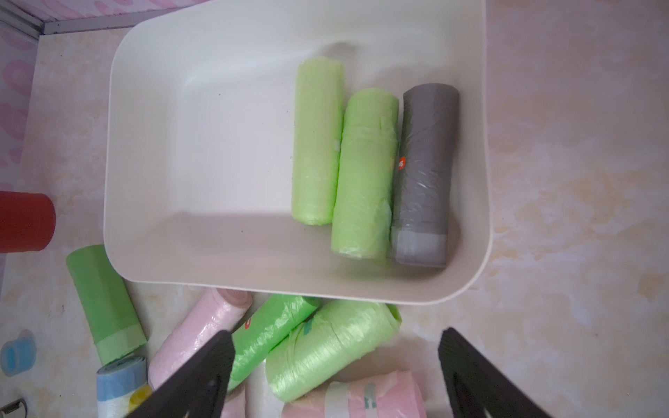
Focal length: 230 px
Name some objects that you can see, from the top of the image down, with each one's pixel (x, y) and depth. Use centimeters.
green bag roll: [319, 108], 22.3 cm
white plastic bin: [198, 184], 31.2 cm
green bag roll: [362, 218], 20.1 cm
gray bag roll: [419, 227], 19.7 cm
pink bag roll: [216, 310], 25.0 cm
green bag roll: [116, 330], 29.7 cm
green bag roll: [339, 334], 20.7 cm
green bag roll: [253, 341], 24.0 cm
blue and white roll: [116, 381], 28.9 cm
pink bag roll: [394, 394], 19.9 cm

